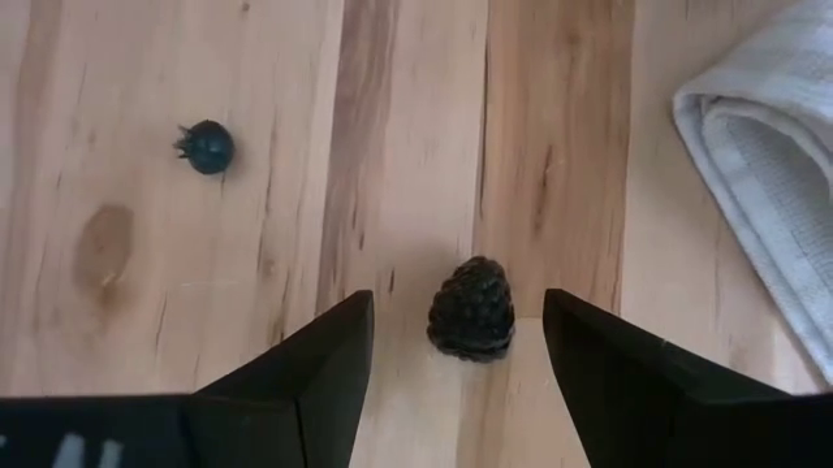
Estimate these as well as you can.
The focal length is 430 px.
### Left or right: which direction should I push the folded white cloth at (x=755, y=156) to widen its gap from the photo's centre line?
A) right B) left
A

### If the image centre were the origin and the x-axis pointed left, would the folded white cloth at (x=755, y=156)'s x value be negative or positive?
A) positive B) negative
B

